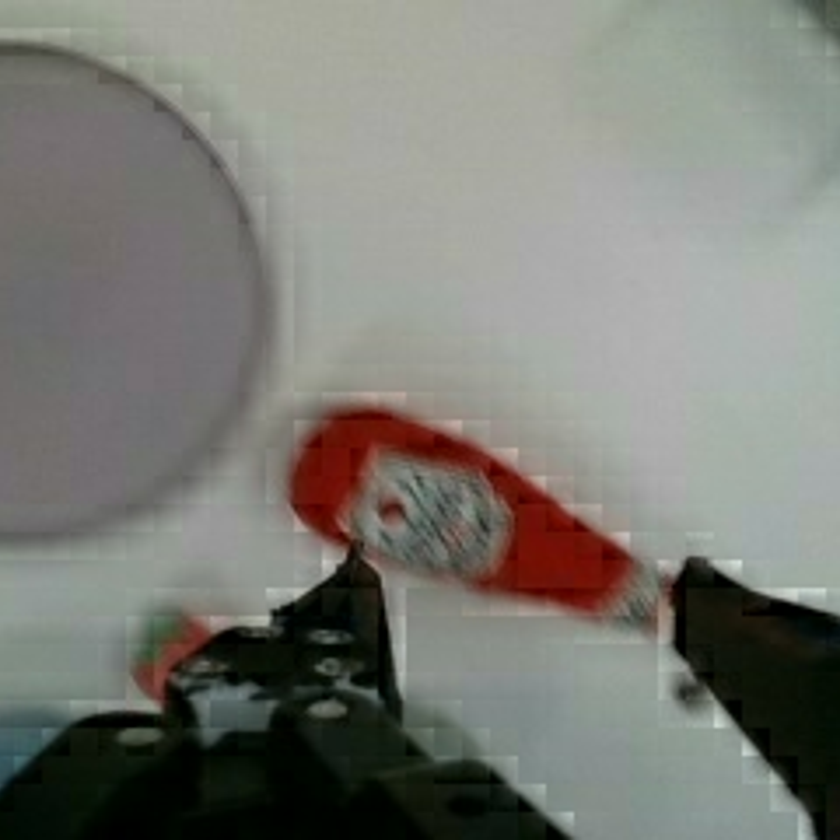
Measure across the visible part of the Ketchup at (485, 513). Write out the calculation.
Actual size: about 6.2 cm
Opposite edges: (458, 583), (506, 463)
Size in pixels = sqrt((506 - 458)^2 + (583 - 463)^2) = 129 px
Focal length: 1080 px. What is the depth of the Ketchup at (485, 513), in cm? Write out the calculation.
Depth = focal length * actual size / size in pixels = 1080 * 6.2 / 129 = 51.9 cm
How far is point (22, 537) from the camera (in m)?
0.544
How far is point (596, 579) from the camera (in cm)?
52.0
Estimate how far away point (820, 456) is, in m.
0.555
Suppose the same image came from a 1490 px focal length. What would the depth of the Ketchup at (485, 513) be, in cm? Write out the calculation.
Depth = focal length * actual size / size in pixels = 1490 * 6.2 / 129 = 71.6 cm
